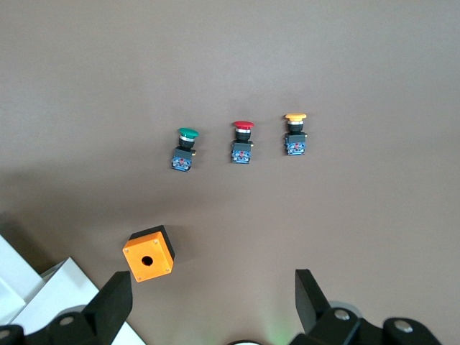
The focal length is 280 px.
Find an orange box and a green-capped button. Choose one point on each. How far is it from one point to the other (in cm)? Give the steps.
Orange box: pixel (149, 254), depth: about 52.9 cm
Green-capped button: pixel (186, 147), depth: about 52.2 cm
Offset across the image: about 21.5 cm
Depth offset = 52.9 - 52.2 = 0.7 cm
Distance = sqrt(offset across the image^2 + depth offset^2) = sqrt(21.5^2 + 0.7^2) = 21.5 cm
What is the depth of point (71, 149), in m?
0.533
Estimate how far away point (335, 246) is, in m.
0.620
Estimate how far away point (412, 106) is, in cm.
55.0
